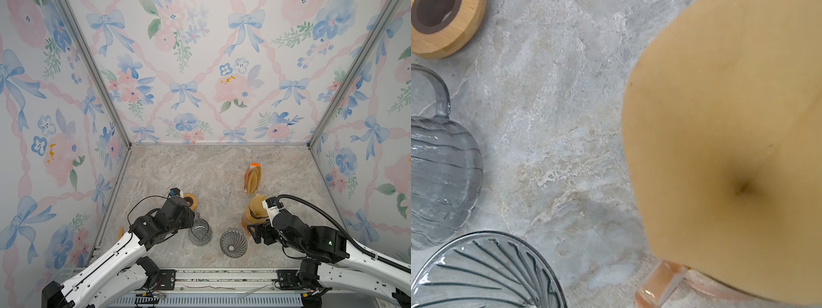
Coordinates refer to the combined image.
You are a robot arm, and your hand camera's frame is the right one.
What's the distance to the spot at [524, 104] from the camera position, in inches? ~13.1 inches
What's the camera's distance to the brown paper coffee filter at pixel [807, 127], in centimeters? ~14.5 centimeters
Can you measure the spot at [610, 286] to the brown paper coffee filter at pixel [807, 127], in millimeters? ~180 millimeters
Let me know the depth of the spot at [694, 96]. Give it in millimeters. ~140 millimeters
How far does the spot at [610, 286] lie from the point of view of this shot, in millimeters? ~271 millimeters
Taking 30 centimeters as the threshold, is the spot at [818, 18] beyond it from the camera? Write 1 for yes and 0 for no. 0
